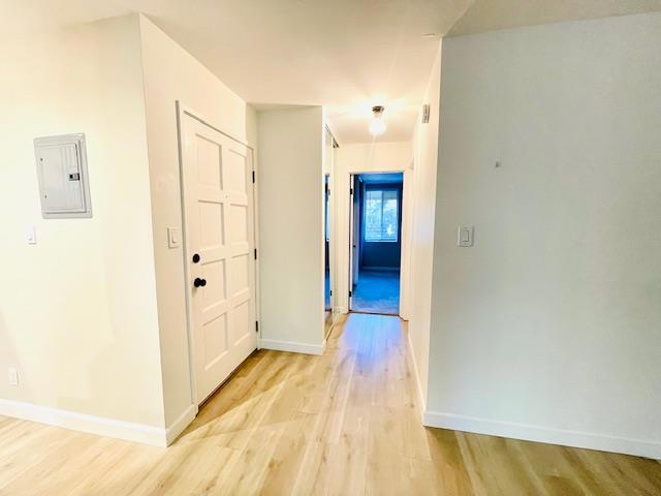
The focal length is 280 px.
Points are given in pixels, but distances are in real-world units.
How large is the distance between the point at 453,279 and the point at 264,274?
180cm

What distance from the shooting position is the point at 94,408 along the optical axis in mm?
1704

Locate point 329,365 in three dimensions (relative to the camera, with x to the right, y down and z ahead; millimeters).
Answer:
(-5, 1079, 2570)

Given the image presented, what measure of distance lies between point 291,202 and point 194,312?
1.31 meters

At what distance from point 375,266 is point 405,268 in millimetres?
3753

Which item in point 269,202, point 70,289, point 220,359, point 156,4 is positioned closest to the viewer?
point 156,4

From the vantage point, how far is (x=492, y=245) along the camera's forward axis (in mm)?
1635

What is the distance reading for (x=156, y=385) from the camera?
1.59m

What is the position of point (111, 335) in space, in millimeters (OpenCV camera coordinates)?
(-1279, 509, 1627)

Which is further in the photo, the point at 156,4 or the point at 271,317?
the point at 271,317

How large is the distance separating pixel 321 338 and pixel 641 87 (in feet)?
9.00

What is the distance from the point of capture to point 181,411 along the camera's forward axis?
1.74 meters

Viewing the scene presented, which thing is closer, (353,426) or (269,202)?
(353,426)

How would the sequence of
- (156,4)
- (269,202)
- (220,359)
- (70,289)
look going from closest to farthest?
1. (156,4)
2. (70,289)
3. (220,359)
4. (269,202)

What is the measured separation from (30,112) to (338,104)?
2069 millimetres

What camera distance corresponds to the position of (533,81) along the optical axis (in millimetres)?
1525

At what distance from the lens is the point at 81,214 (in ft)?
5.17

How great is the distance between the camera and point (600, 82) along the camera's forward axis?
1462mm

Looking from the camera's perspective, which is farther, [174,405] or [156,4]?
[174,405]

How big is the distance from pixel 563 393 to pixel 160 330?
7.67 feet

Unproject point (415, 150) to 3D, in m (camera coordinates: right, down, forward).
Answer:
(0.88, -1.01, 2.88)

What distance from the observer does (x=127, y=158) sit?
148cm

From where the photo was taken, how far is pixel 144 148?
1455 mm
